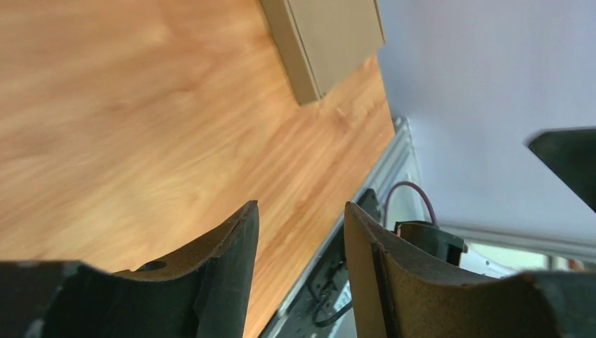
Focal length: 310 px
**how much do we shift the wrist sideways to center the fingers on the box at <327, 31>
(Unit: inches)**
Right: 1.1 in.

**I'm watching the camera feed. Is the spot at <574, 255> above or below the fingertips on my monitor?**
Below.

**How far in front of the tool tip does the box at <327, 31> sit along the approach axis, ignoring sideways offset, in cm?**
26.8 cm.

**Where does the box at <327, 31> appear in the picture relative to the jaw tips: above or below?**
Above.

